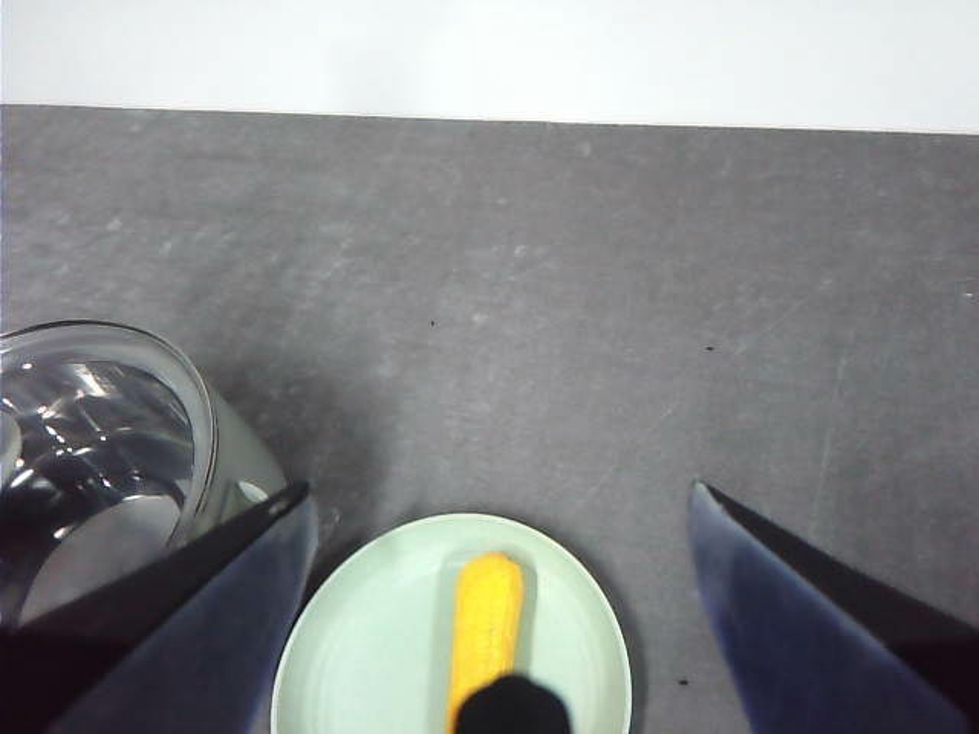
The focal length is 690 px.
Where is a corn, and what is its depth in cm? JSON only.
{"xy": [491, 580], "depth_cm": 39.6}
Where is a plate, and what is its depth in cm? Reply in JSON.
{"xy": [369, 649], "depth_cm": 41.4}
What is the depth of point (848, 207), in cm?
59.8
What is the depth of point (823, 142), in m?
0.652
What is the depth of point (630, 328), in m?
0.544
